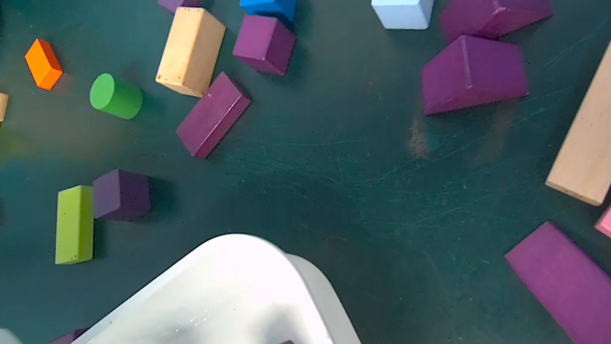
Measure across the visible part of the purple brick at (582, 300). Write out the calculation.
Actual span: about 2.9 cm
Edge pixels: (558, 322), (609, 277)
Span in the image = sqrt((609 - 558)^2 + (322 - 277)^2) = 68 px
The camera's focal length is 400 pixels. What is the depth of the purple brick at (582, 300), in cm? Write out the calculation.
Depth = focal length * actual span / span in the image = 400 * 2.9 / 68 = 17.1 cm
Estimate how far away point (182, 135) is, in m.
0.312
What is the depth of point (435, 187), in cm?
23.6
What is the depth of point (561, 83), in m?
0.218
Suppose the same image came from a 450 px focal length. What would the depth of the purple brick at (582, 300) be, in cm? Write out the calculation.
Depth = focal length * actual span / span in the image = 450 * 2.9 / 68 = 19.2 cm
